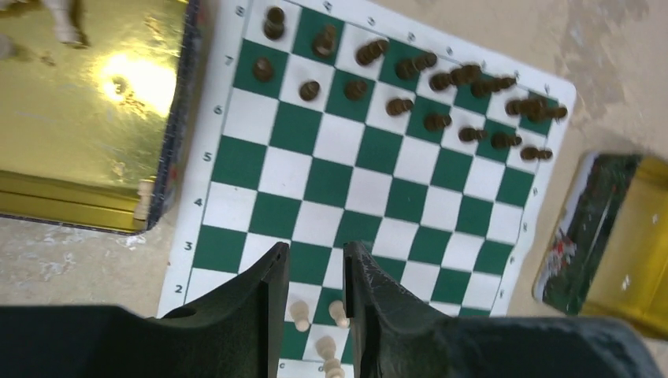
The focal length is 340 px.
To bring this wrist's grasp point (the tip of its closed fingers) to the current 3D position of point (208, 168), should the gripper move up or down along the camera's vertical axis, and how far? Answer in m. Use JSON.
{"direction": "up", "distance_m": 0.044}

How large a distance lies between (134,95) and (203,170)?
0.070 meters

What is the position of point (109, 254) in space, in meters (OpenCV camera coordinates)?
(-0.177, 0.048, 0.259)

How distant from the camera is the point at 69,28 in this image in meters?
0.220

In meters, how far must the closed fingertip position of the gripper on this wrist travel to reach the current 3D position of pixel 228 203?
0.148

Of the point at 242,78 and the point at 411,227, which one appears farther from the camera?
the point at 411,227

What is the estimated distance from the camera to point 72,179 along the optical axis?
0.240 meters

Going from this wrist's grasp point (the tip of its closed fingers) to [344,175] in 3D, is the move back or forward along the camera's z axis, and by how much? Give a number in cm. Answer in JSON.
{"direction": "forward", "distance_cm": 14.1}

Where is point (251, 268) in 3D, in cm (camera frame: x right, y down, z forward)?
(-2.8, 2.5, 10.9)

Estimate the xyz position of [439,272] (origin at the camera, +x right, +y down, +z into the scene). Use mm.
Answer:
(98, 78, 329)

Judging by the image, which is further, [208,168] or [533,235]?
[533,235]

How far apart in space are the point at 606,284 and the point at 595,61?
9.69 inches

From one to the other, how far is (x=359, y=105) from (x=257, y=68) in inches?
3.41

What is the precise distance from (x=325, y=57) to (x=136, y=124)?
150 mm

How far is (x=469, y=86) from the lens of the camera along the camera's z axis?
0.996 ft

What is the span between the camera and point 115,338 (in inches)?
1.37

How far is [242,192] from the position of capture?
272mm

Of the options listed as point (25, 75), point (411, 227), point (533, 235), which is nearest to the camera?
point (25, 75)

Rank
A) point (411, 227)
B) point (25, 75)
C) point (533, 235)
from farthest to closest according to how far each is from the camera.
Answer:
point (533, 235) > point (411, 227) > point (25, 75)

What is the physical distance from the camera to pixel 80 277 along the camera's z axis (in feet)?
0.843

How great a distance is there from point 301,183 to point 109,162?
14.1 cm

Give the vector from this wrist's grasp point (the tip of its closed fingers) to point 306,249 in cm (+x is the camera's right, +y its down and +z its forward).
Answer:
(-2.0, 2.4, 14.5)

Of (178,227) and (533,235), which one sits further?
(533,235)

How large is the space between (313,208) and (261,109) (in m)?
0.091

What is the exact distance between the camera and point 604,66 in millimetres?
336

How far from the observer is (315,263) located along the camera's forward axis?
297mm

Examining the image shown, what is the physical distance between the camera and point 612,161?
31.7 cm
